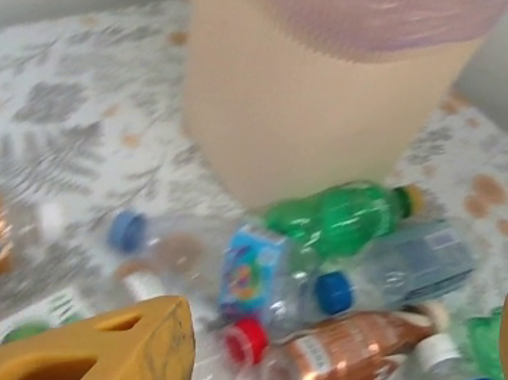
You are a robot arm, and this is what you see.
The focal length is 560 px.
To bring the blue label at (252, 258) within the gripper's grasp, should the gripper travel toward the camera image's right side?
no
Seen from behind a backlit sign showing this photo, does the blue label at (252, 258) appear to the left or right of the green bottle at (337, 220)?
right
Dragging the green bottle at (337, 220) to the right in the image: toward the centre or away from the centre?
away from the centre
